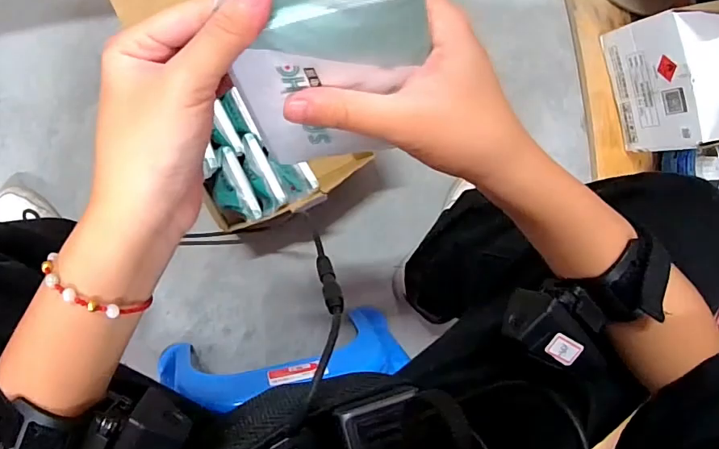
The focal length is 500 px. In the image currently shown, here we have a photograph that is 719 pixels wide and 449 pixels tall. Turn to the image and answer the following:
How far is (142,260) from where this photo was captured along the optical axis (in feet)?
0.573

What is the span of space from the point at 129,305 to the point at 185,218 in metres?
0.043

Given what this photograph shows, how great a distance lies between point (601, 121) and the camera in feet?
2.394

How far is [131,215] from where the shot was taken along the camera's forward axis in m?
0.163

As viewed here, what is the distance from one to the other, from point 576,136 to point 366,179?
364 millimetres

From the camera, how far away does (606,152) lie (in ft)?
2.423

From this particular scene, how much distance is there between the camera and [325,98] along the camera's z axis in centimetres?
19.9

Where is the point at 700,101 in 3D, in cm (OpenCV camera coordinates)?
(48.6, -17.0, 56.3)

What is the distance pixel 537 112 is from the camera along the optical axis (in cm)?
71.2

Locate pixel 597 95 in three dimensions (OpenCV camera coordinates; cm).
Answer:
(39.3, -20.7, 72.5)

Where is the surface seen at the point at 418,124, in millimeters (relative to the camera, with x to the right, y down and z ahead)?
(24, -40, 195)

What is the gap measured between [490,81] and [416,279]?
398 millimetres

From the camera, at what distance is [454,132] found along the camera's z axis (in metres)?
0.197

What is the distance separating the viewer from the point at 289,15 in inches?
6.83

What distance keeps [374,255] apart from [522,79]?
0.348 metres

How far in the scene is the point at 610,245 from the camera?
0.225 metres

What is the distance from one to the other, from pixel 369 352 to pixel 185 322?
0.241 m
